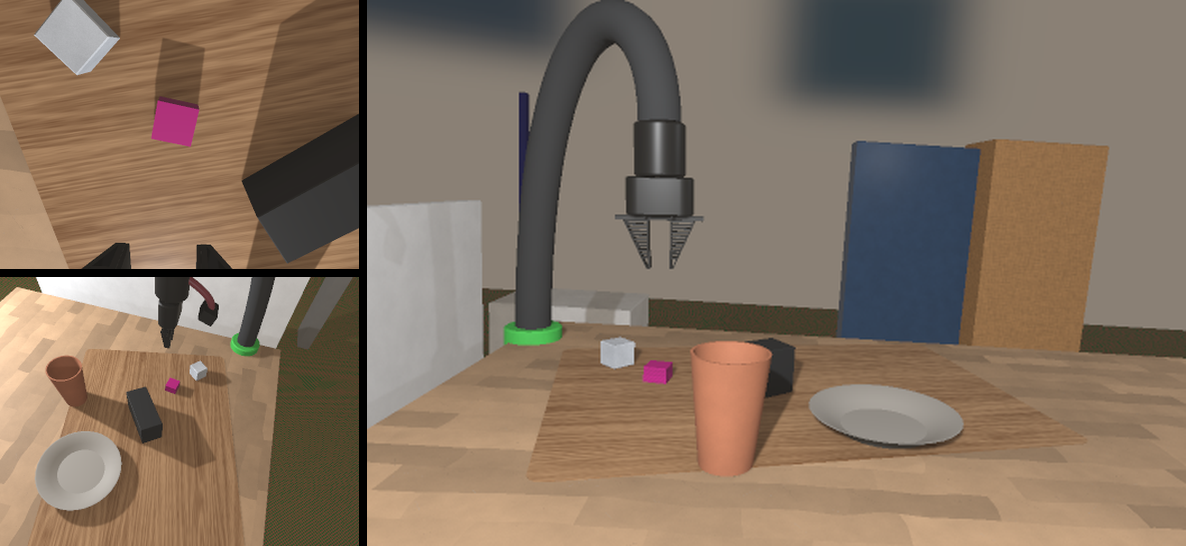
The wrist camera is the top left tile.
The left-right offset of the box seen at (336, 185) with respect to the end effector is 4.3 in right.
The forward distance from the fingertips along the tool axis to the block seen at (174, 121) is 5.3 in.
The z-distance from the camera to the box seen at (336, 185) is 8.1 in.
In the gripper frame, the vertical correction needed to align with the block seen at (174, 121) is 0.8 in up.
